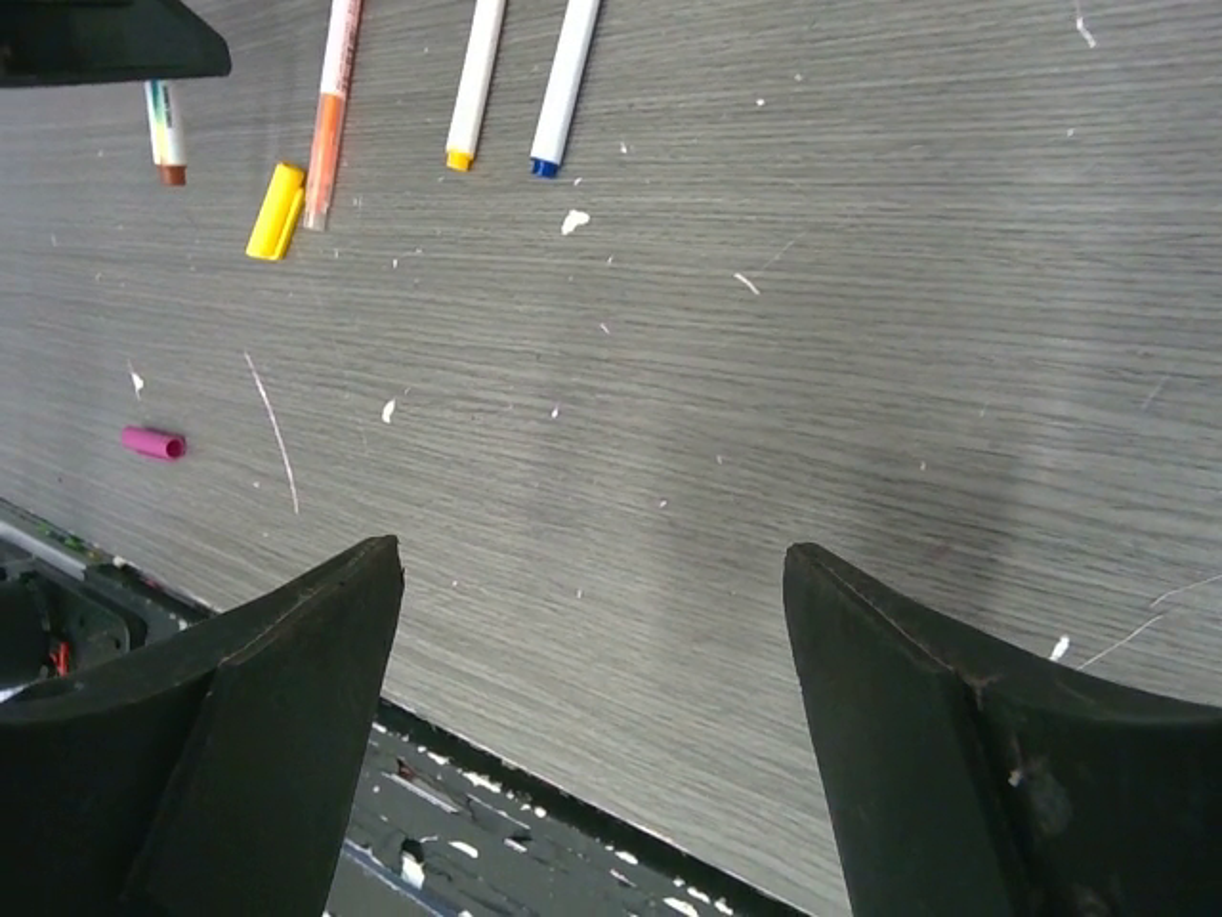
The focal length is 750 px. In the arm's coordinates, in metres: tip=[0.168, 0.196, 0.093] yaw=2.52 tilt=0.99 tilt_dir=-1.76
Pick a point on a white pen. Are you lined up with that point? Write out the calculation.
White pen: pixel (554, 128)
Going straight down, the gripper lands at: (746, 524)
Error right in the picture: about -0.060 m
Error up in the picture: about 0.125 m
Picture right, in the arm's axes = (cos(yaw), sin(yaw)) = (cos(2.52), sin(2.52)) = (-0.813, 0.582)
Picture up, in the arm's axes = (-sin(yaw), cos(yaw)) = (-0.582, -0.813)
Move = error right * picture right + error up * picture up = -0.060 * (-0.813, 0.582) + 0.125 * (-0.582, -0.813) = (-0.024, -0.137) m
Goal = tip + move = (0.168, 0.196) + (-0.024, -0.137) = (0.144, 0.059) m
Length of the move = sqrt((-0.024)^2 + (-0.137)^2) = 0.139 m
Lined up (within 0.02 m)? 0.139 >= 0.02, so no
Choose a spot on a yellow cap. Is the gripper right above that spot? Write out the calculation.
Yellow cap: pixel (287, 191)
Going straight down, the gripper lands at: (746, 524)
Error right in the picture: about -0.196 m
Error up in the picture: about 0.131 m
Picture right, in the arm's axes = (cos(yaw), sin(yaw)) = (cos(2.52), sin(2.52)) = (-0.813, 0.582)
Picture up, in the arm's axes = (-sin(yaw), cos(yaw)) = (-0.582, -0.813)
Move = error right * picture right + error up * picture up = -0.196 * (-0.813, 0.582) + 0.131 * (-0.582, -0.813) = (0.083, -0.221) m
Goal = tip + move = (0.168, 0.196) + (0.083, -0.221) = (0.251, -0.025) m
Length of the move = sqrt(0.083^2 + (-0.221)^2) = 0.236 m
Lined up (within 0.02 m)? 0.236 >= 0.02, so no
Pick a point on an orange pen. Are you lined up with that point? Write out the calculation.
Orange pen: pixel (333, 125)
Going straight down, the gripper lands at: (746, 524)
Error right in the picture: about -0.168 m
Error up in the picture: about 0.152 m
Picture right, in the arm's axes = (cos(yaw), sin(yaw)) = (cos(2.52), sin(2.52)) = (-0.813, 0.582)
Picture up, in the arm's axes = (-sin(yaw), cos(yaw)) = (-0.582, -0.813)
Move = error right * picture right + error up * picture up = -0.168 * (-0.813, 0.582) + 0.152 * (-0.582, -0.813) = (0.048, -0.221) m
Goal = tip + move = (0.168, 0.196) + (0.048, -0.221) = (0.216, -0.025) m
Length of the move = sqrt(0.048^2 + (-0.221)^2) = 0.226 m
Lined up (within 0.02 m)? 0.226 >= 0.02, so no
